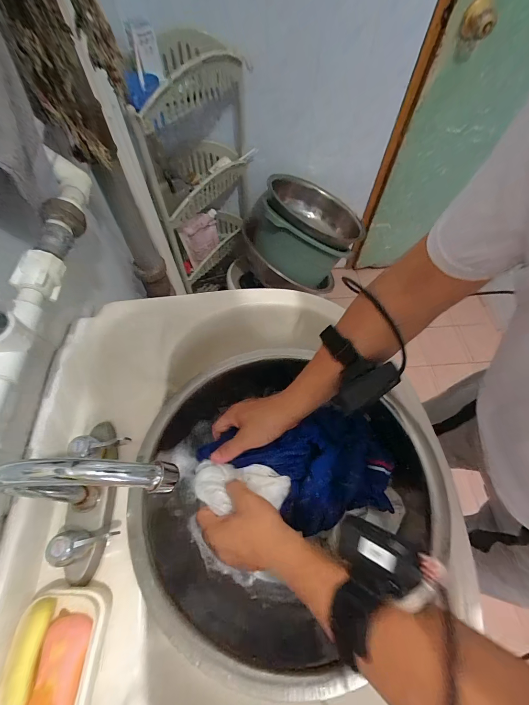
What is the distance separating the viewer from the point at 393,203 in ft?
4.26

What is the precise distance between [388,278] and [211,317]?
0.955 feet

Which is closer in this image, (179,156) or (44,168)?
(44,168)

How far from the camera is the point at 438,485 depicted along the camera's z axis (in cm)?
36.7

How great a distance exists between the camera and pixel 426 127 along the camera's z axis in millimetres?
1037

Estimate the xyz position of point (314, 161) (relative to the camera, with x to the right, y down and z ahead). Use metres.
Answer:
(0.220, -0.849, 1.333)

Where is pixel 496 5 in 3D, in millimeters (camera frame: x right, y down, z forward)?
(617, -921, 797)

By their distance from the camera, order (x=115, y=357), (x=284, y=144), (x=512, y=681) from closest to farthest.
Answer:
(x=512, y=681)
(x=115, y=357)
(x=284, y=144)

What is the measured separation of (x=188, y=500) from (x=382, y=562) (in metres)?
0.30

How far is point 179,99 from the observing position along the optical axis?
78.5cm

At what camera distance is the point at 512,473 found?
0.29m

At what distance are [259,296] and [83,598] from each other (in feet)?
1.50

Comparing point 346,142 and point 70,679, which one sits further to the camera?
point 346,142

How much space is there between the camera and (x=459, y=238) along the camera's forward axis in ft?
0.85

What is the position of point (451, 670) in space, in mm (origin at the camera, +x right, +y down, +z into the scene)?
(120, 205, 193)

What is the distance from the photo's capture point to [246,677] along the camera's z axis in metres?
0.29

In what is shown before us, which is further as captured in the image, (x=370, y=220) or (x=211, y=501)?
(x=370, y=220)

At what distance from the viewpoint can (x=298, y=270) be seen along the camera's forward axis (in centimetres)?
108.4

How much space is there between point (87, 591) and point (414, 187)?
60.51 inches

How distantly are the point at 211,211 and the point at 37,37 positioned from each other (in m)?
0.82

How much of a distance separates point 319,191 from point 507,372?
3.769ft

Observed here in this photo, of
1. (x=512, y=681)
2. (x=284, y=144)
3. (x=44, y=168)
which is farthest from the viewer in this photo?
(x=284, y=144)

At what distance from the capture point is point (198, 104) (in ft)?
2.79
